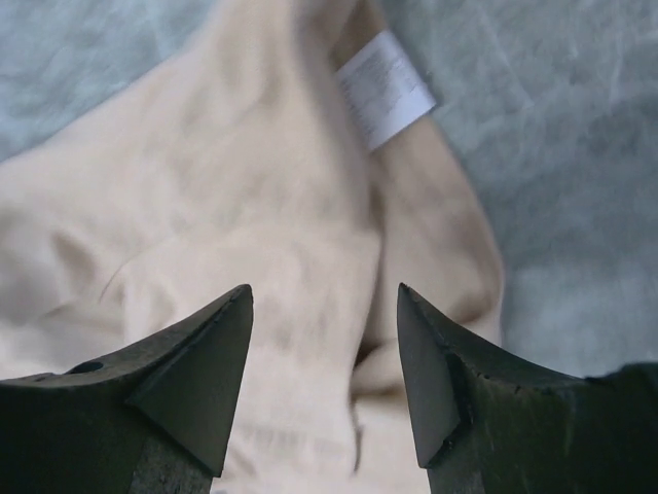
(1) Sweeping sideways from the photo's centre, which direction gets you to the edge without ever passing the tan cloth at x=227, y=174, right or left?
Solution: Right.
(2) To centre the tan cloth at x=227, y=174 in a zoomed-in view, which direction should the view window pan, right or left?
Solution: Left.
